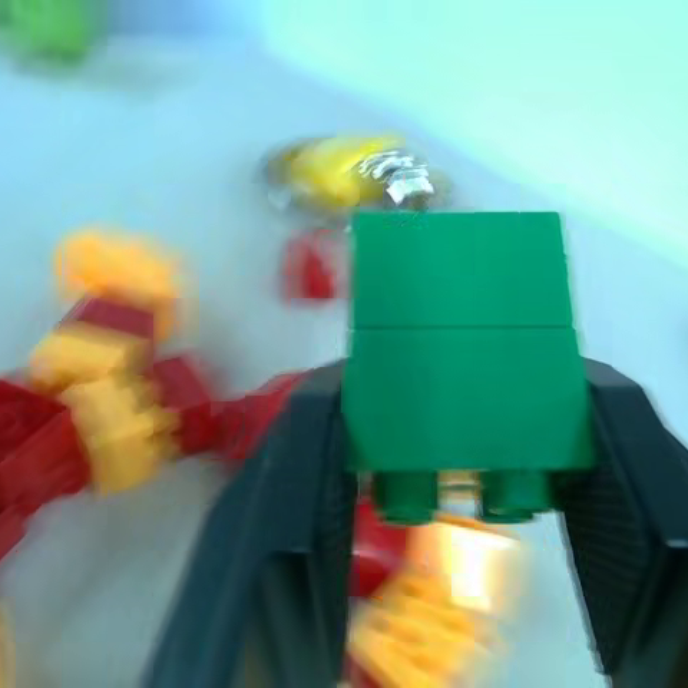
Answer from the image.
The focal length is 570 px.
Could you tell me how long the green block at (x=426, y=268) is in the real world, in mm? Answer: 31 millimetres
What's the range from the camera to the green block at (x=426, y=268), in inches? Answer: 3.2 inches
